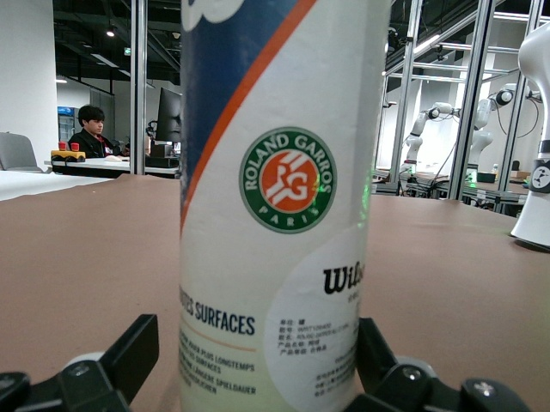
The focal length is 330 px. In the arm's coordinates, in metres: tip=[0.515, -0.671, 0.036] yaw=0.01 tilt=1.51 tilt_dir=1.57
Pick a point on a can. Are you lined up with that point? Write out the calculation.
Can: pixel (281, 75)
Spot straight below the gripper: (252, 410)
Gap right in the picture ≈ 0.003 m
Gap up in the picture ≈ -0.051 m (measured in the arm's xy plane; from this camera angle, the point appears above the landing spot)
Picture right, in the arm's axes = (cos(yaw), sin(yaw)) = (cos(0.01), sin(0.01)) = (1.000, 0.010)
Picture up, in the arm's axes = (-sin(yaw), cos(yaw)) = (-0.010, 1.000)
Move = gap right * picture right + gap up * picture up = 0.003 * (1.000, 0.010) + (-0.051) * (-0.010, 1.000) = (0.004, -0.051) m
Target = tip + move = (0.515, -0.671) + (0.004, -0.051) = (0.519, -0.722) m
Length of the move = sqrt(0.004^2 + (-0.051)^2) = 0.051 m
Lined up (within 0.02 m)? 0.051 >= 0.02, so no
